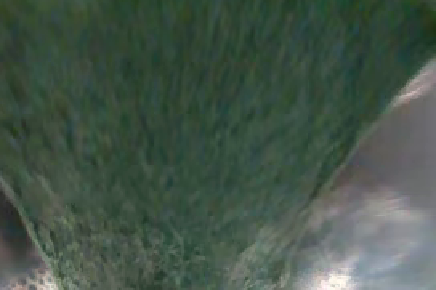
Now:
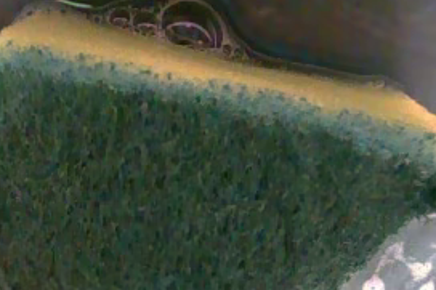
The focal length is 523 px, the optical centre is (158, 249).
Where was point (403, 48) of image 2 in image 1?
out of view
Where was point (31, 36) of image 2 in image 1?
out of view
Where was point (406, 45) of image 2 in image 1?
out of view
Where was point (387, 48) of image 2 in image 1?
out of view
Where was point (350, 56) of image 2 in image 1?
out of view
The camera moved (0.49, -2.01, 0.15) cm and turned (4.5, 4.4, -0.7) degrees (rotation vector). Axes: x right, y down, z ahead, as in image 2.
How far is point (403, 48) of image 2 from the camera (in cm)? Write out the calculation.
Same point in image 1: out of view, so can't triangulate
Depth by eye ≈ 8.8 cm
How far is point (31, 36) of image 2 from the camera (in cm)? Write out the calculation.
Same point in image 1: out of view, so can't triangulate
Depth by eye ≈ 7.5 cm
